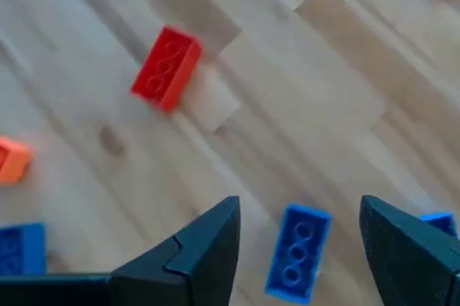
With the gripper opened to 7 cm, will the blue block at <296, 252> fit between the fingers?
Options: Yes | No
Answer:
Yes
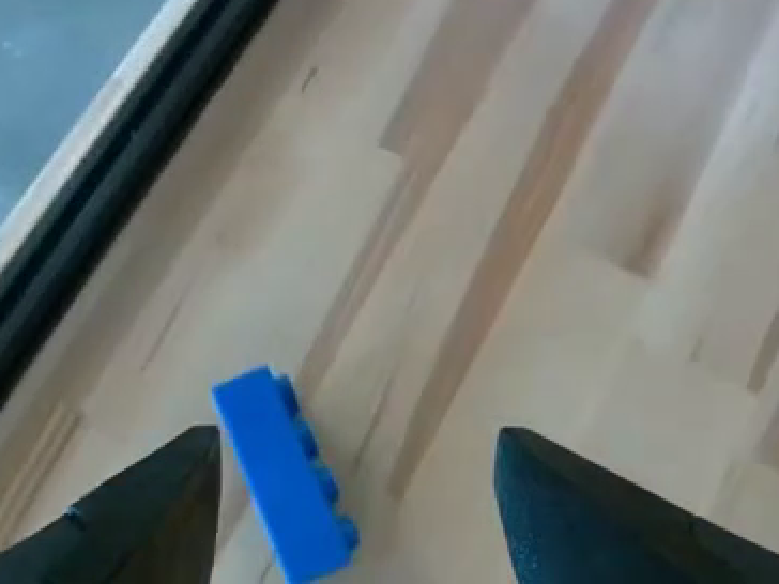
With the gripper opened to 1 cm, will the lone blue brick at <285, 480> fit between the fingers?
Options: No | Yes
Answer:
No
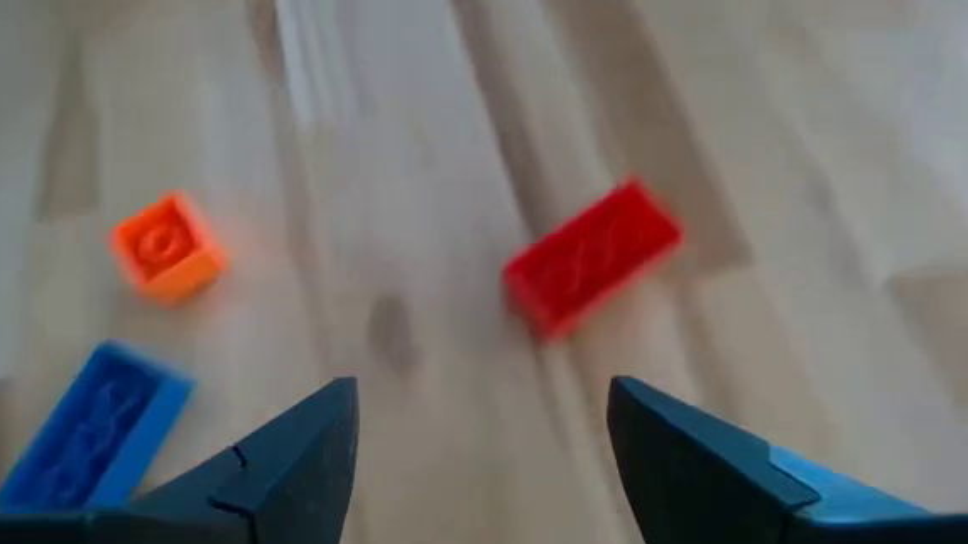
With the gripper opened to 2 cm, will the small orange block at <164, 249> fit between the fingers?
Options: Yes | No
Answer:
No
